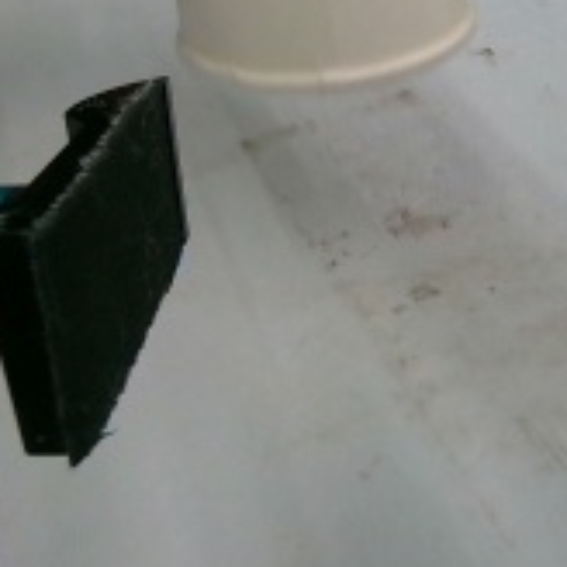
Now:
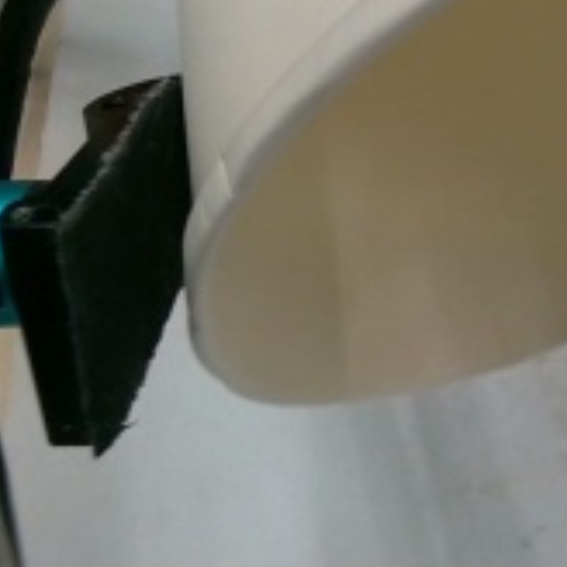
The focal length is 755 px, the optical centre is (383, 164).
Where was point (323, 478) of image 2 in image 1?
[167, 455]
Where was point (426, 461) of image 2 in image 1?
[267, 421]
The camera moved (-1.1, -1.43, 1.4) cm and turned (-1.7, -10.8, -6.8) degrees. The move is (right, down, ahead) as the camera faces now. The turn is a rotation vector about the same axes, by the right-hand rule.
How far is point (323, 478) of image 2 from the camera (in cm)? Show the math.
In image 1: (167, 455)
Lens distortion: small
Corrected for the turn = (167, 455) rotated by (1.7, 10.8, 6.8) degrees = (286, 401)
Parallax in y = 401 - 478 = -77 px
Pixels from centre = 401 - 164 = 237 px
Depth = (focal length * move down - pixels from centre * move ahead) / parallax = (755 * (-1.43) - 237 * 1.4) / (-77) = (-1079.65 - 331.8) / (-77) = -1411.45 / (-77) = 18.3 cm
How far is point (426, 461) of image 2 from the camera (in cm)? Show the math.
In image 1: (267, 421)
Lens distortion: small
Corrected for the turn = (267, 421) rotated by (1.7, 10.8, 6.8) degrees = (383, 386)
Parallax in y = 386 - 461 = -75 px
Pixels from centre = 386 - 164 = 222 px
Depth = (focal length * move down - pixels from centre * move ahead) / parallax = (755 * (-1.43) - 222 * 1.4) / (-75) = (-1079.65 - 310.8) / (-75) = -1390.45 / (-75) = 18.5 cm
